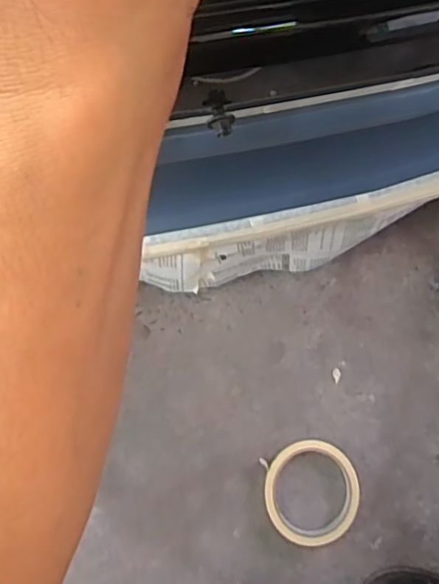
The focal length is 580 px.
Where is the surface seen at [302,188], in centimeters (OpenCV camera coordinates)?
(7.0, -8.8, 47.7)

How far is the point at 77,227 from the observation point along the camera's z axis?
12.6 centimetres

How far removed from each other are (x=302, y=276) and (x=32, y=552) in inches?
20.87

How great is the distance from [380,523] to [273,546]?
11.4 centimetres

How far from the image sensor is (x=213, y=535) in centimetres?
64.5

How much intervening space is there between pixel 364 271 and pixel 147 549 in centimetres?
37.3

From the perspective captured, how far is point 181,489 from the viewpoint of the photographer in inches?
25.60

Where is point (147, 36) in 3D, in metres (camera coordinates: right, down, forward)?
(-0.013, -0.046, 0.100)

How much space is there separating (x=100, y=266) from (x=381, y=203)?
39.4 cm

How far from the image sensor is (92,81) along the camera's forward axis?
0.332 ft

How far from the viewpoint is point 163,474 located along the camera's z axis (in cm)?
65.3

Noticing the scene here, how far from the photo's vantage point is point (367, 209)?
49.1cm

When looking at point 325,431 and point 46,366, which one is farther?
point 325,431

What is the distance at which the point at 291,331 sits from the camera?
0.677 metres

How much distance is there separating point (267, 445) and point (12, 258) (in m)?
0.563

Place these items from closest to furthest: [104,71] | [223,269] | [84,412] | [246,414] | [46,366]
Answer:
1. [104,71]
2. [46,366]
3. [84,412]
4. [223,269]
5. [246,414]

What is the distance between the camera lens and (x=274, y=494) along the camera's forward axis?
638 mm

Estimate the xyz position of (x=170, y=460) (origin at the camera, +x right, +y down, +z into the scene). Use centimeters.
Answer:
(-4.9, 17.2, 65.6)

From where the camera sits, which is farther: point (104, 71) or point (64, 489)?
point (64, 489)

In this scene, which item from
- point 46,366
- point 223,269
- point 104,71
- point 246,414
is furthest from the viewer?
point 246,414

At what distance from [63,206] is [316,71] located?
0.582 m

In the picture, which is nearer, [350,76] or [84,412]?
[84,412]

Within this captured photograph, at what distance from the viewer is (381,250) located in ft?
2.252
